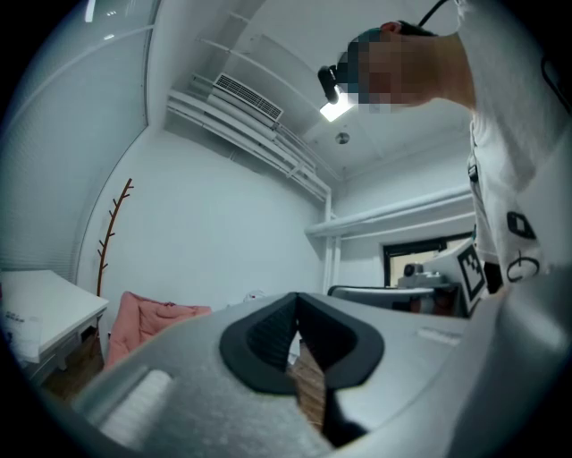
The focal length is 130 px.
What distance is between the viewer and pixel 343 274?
209.9 centimetres

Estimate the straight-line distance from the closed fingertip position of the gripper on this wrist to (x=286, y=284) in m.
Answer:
2.058

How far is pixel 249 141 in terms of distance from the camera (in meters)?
1.561

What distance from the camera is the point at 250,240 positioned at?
1778mm

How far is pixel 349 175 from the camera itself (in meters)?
2.392

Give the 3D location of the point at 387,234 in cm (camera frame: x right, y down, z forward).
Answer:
(147.2, 9.0, 175.9)

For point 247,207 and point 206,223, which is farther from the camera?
point 247,207

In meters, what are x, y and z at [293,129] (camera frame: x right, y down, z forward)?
(0.072, -1.635, 1.913)

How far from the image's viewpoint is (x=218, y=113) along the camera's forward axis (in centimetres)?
117.0

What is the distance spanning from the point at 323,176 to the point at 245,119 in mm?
1737

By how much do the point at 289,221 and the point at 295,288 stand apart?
1117 mm

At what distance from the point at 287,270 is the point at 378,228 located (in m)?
1.504

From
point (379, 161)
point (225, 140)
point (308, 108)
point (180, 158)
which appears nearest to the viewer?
point (180, 158)

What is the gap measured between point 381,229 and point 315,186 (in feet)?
4.222

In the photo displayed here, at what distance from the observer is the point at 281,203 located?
2.209 m

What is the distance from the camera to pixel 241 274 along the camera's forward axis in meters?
1.616

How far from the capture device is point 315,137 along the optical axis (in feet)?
6.025

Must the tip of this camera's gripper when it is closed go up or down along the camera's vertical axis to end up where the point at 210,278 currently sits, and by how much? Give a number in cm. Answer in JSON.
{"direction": "down", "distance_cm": 52.3}

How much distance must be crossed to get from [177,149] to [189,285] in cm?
169.4

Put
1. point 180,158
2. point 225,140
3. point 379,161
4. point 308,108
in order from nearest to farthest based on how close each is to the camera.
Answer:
point 180,158
point 308,108
point 225,140
point 379,161

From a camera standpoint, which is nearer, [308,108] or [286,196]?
[308,108]

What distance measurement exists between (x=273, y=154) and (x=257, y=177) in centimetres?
43.9

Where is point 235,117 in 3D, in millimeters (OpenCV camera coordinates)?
(-645, -1339, 1284)

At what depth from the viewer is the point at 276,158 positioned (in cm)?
182.1

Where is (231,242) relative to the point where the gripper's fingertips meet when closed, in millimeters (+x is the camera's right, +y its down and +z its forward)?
(-737, 123, 1496)

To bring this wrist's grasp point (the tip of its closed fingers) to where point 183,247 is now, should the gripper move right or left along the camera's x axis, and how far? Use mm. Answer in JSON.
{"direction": "left", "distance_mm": 1171}

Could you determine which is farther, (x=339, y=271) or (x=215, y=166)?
(x=339, y=271)
